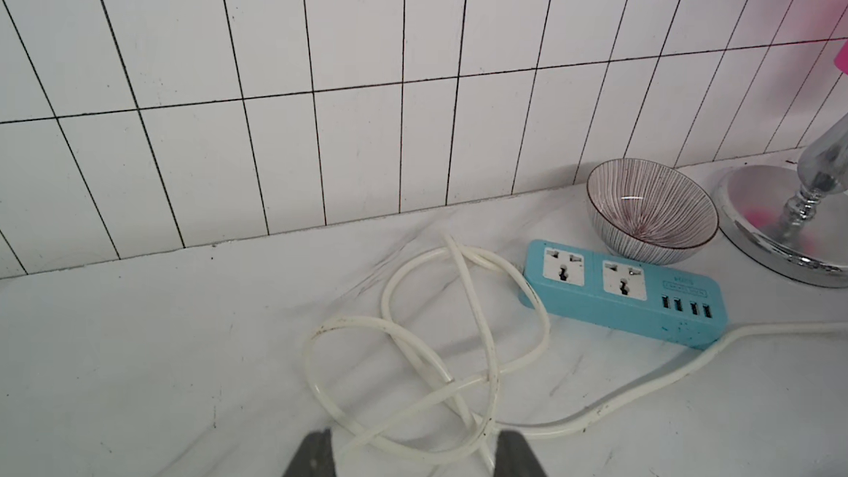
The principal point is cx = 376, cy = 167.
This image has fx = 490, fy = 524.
Operator: What are the camera-frame x, y, z coordinates of the power strip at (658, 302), in cm? The axes are x right, y forward, z up.
Robot: (20.1, 38.8, -9.4)
